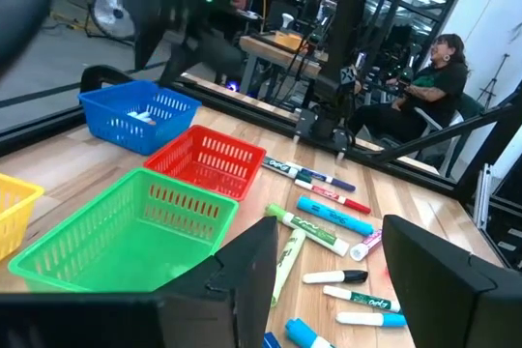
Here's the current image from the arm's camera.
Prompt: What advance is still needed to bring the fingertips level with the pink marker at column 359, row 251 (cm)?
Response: 25.6 centimeters

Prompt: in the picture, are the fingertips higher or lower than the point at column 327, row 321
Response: higher

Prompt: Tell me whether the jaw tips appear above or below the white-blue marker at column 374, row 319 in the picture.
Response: above

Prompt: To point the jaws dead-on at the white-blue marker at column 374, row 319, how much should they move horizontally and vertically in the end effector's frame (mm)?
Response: 62 millimeters right / 196 millimeters down

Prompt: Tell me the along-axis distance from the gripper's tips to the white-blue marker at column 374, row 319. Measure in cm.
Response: 15.9 centimeters

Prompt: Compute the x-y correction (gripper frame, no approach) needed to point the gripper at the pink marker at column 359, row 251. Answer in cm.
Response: 6.0 centimeters right / 17.7 centimeters down

